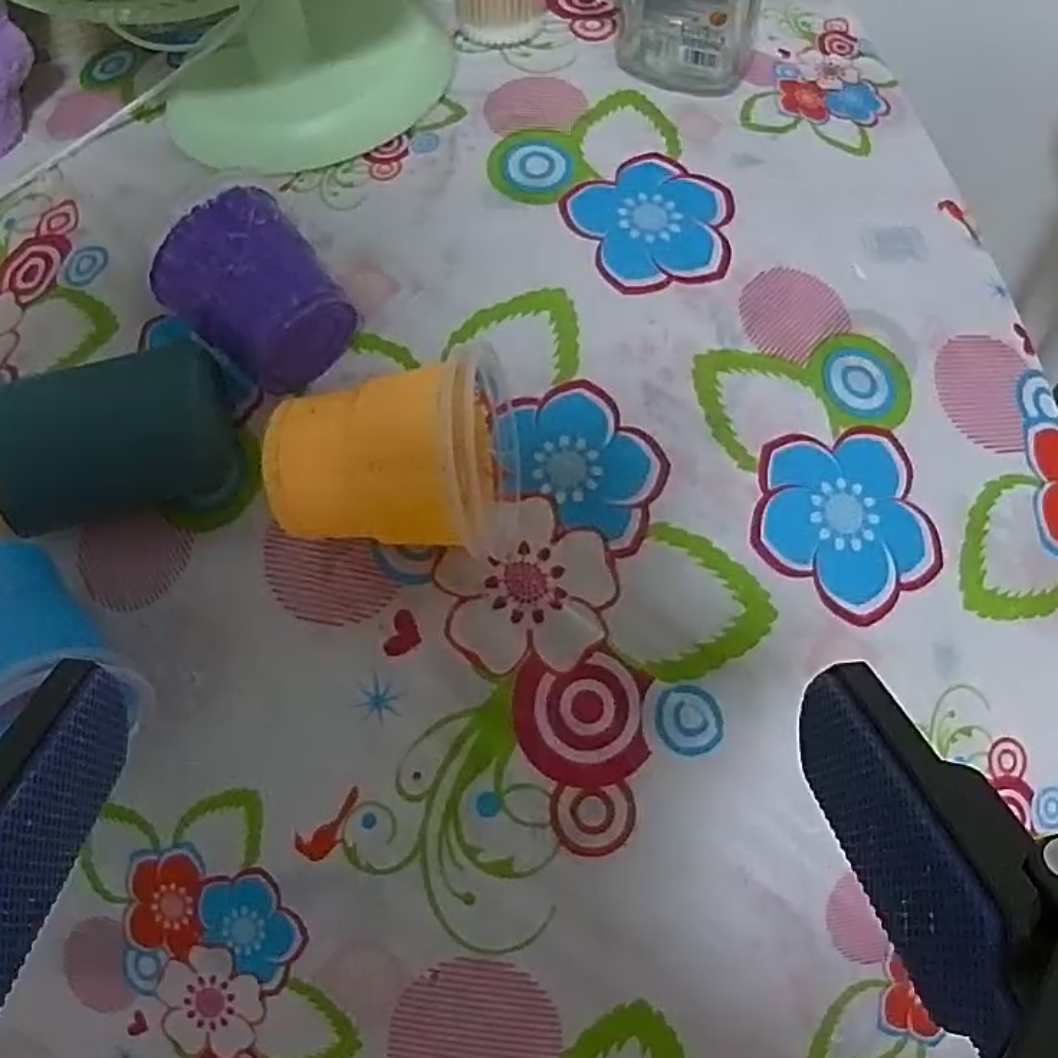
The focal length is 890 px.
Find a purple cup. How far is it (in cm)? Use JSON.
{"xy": [249, 283], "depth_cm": 34.9}
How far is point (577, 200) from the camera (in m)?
0.432
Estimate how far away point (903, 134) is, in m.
0.446
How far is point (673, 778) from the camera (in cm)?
28.7
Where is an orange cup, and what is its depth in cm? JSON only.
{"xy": [393, 459], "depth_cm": 29.6}
